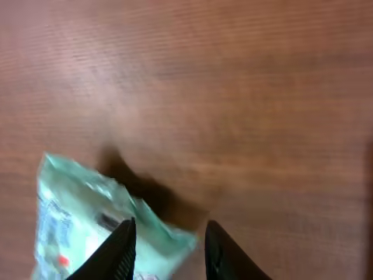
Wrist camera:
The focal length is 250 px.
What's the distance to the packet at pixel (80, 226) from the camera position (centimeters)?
Maybe 11 centimeters.
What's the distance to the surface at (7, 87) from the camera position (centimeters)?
Maybe 15 centimeters.
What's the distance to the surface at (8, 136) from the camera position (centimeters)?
Maybe 15 centimeters.
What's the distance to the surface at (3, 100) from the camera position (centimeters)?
Maybe 15 centimeters.
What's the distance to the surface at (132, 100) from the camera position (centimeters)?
Maybe 13 centimeters.
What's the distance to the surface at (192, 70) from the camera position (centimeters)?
Maybe 12 centimeters.
